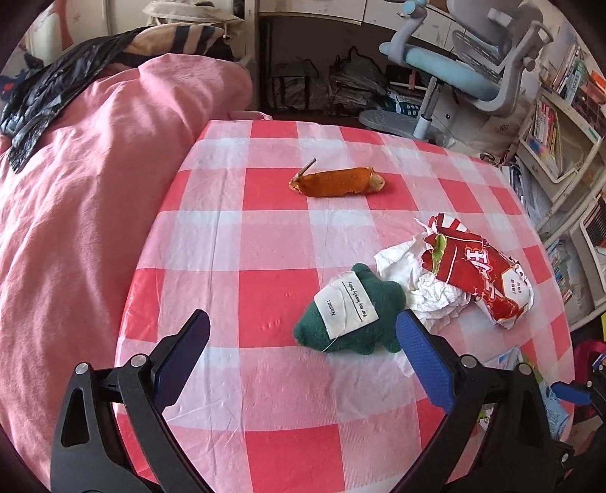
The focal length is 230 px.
<question>How far from the green plush toy @ 386,295 is the red-and-white wrapper @ 472,266 in centimetres?</question>
<answer>Somewhere around 7.3 cm.</answer>
<question>Width of the white name tag @ 345,308 please. Give it in centimetres.</question>
<answer>Close to 2.9 cm.</answer>
<question>What's the camera's distance to the white name tag @ 345,308 in centimetres?</question>
<answer>Roughly 12.7 cm from the viewpoint.</answer>
<question>Estimate the camera's range to the red-and-white wrapper @ 472,266. Give it in centimetres.</question>
<answer>About 13.4 cm.</answer>
<question>What is the distance between the camera and the green plush toy @ 386,295 in centimetres?</question>
<answer>It's about 13.2 cm away.</answer>
